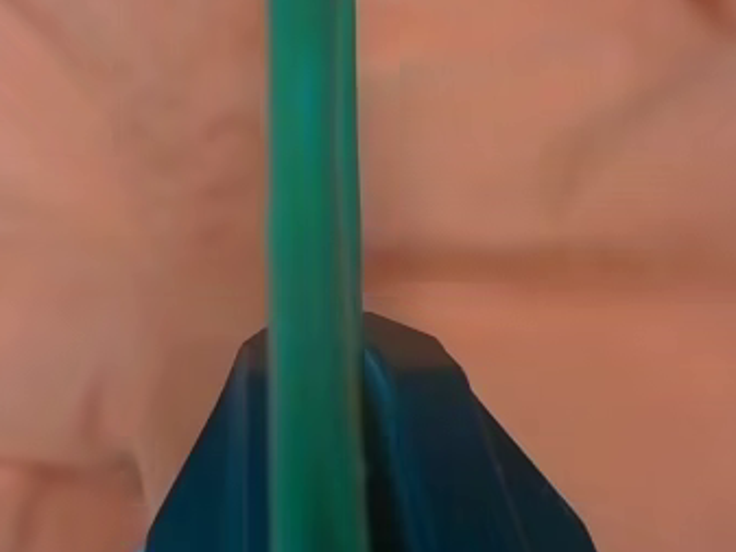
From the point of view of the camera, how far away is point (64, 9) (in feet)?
0.64

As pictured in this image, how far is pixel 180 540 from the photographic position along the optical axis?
66 mm

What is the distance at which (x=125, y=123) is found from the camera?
0.18 metres

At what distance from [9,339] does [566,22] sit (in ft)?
0.43

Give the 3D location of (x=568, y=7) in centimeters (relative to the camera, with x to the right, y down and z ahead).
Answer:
(4.0, -5.4, 17.9)

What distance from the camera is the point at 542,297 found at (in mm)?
153

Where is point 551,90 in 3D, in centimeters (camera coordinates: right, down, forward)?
(3.5, -3.6, 17.0)

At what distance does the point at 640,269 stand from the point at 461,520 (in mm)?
98

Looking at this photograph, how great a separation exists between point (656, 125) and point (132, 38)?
0.366 ft

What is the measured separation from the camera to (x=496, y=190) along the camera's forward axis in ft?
0.52

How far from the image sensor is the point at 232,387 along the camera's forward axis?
0.08m

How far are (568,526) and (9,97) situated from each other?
169 millimetres

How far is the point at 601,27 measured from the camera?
0.18 metres

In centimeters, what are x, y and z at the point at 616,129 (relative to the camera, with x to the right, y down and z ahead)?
(4.4, -2.7, 16.2)

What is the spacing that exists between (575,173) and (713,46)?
3.9cm

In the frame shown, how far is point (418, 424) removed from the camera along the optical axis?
0.07 meters

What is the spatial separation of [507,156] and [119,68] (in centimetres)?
8.8

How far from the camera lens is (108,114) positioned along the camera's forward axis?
0.606ft
